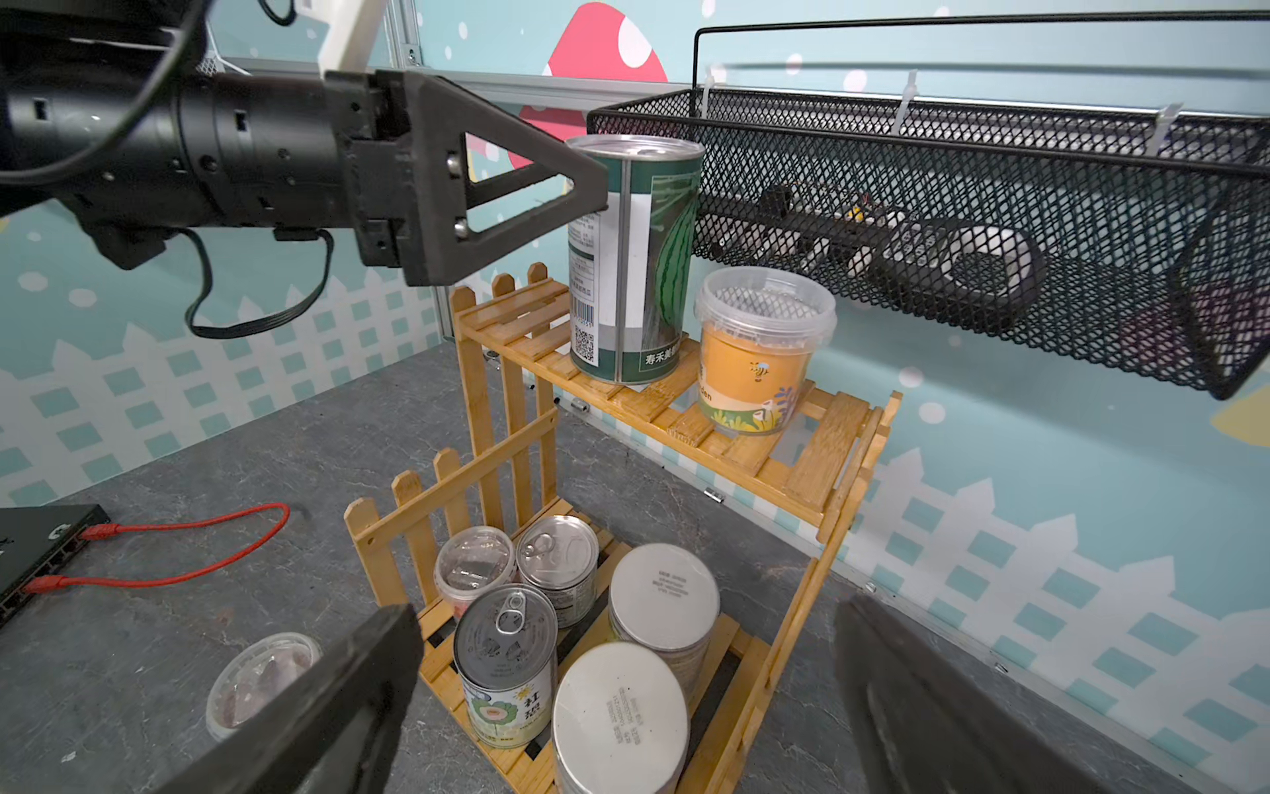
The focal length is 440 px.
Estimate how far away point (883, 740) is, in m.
0.08
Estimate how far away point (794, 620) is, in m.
0.26
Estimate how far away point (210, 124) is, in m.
0.17
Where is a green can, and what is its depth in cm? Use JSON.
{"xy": [632, 241], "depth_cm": 23.1}
